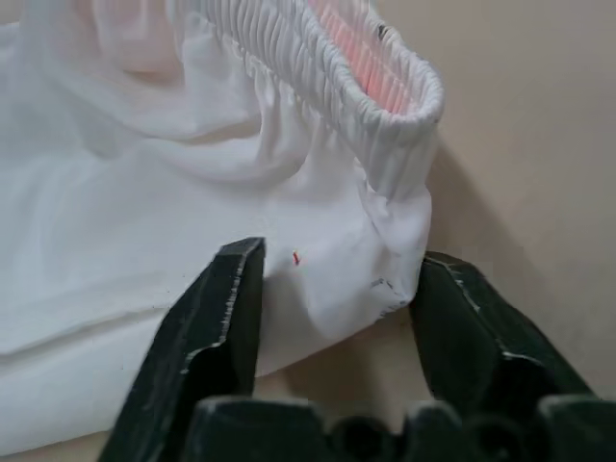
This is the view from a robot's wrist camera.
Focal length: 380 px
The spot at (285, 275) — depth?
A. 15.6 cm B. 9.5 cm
B. 9.5 cm

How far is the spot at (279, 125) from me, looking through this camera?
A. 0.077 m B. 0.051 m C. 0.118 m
C. 0.118 m

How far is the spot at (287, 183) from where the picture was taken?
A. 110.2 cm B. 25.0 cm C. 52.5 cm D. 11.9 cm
D. 11.9 cm

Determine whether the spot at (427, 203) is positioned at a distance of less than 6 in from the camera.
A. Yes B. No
A. Yes

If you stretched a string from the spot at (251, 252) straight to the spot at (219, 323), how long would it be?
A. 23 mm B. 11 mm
A. 23 mm

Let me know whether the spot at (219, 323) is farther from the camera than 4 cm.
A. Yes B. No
A. Yes

